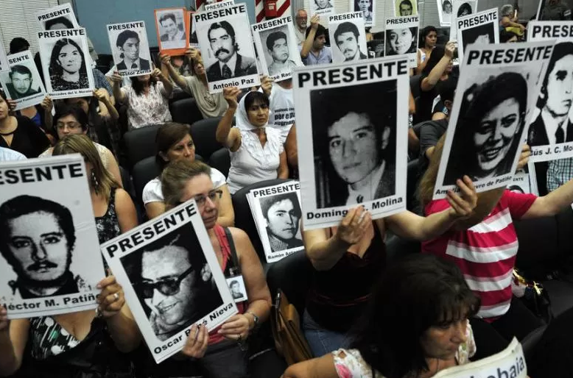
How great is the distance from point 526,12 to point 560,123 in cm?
1319

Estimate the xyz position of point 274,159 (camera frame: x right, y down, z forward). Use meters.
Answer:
(-0.10, -0.24, 3.94)

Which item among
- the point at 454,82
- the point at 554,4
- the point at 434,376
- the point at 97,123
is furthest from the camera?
the point at 554,4

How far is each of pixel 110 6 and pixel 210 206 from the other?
7.48 m

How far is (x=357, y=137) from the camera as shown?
4.94 feet

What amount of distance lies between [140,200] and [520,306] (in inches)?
116

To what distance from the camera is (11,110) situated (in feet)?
13.8

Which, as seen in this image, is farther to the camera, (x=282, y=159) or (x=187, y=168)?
(x=282, y=159)

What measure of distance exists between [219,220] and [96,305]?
151 centimetres

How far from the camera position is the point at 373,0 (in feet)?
27.4

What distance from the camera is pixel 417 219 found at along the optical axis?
2055 millimetres

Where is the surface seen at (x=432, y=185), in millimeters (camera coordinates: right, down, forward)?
(661, -15, 2189)

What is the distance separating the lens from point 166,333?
5.31 ft

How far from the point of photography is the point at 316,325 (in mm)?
2202

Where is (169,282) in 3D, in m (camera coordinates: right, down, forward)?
(-0.39, 0.31, 1.59)

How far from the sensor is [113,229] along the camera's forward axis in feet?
8.41

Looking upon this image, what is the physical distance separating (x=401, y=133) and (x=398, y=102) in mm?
110

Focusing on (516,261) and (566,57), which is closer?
(566,57)

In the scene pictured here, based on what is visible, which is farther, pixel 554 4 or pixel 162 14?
pixel 554 4

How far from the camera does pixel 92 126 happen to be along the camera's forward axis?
4826 millimetres

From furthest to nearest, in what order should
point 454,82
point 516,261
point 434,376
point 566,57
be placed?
point 454,82 > point 516,261 > point 566,57 > point 434,376

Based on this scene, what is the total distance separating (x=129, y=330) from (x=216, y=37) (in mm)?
2676

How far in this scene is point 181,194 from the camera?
2165mm
